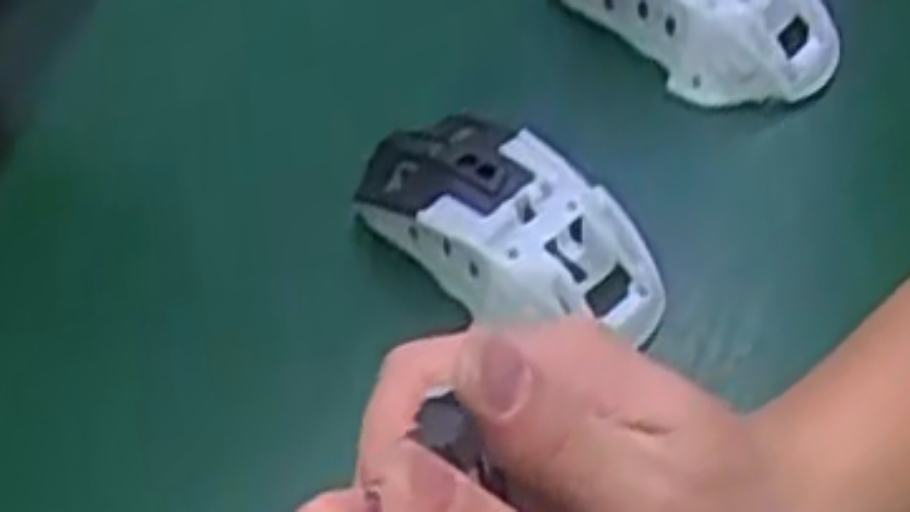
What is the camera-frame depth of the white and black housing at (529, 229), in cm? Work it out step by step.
Edges: (397, 131), (643, 345)
True size across the view ≈ 11.1 cm
Apparent size = √((643 - 397)² + (345 - 131)²) = 326 px
Focal length ≈ 1580 px
Distance from the camera = focal length · true size / apparent size = 1580 · 11.1 / 326 = 53.8 cm
